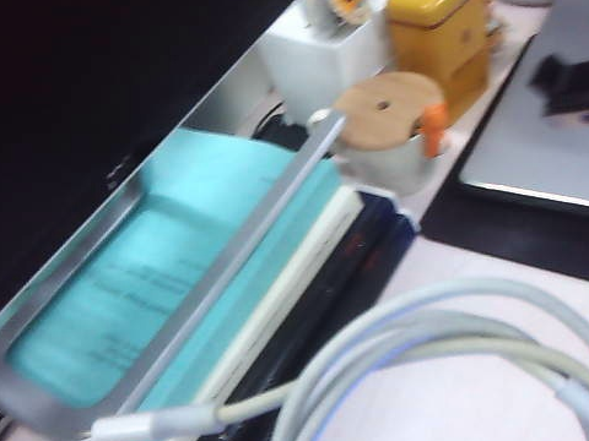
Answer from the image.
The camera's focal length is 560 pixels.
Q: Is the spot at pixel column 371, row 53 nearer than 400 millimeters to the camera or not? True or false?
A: false
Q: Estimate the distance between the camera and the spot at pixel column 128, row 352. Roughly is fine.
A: 377 millimeters
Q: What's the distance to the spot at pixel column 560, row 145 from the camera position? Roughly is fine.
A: 482 millimeters
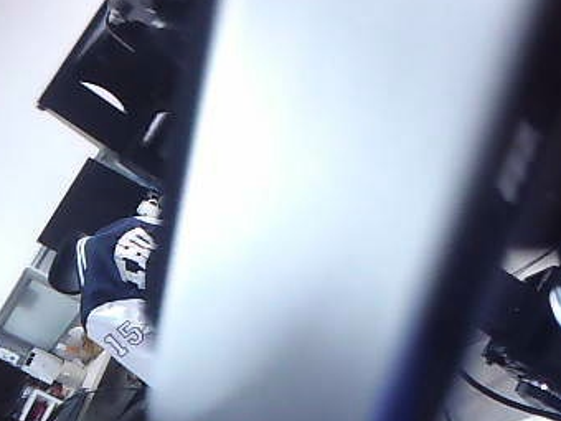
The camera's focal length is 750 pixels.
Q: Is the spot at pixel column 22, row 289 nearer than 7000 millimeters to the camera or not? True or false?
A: true
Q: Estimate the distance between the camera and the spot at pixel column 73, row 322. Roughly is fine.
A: 3142 millimeters
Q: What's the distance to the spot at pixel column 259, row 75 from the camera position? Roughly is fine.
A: 50 millimeters
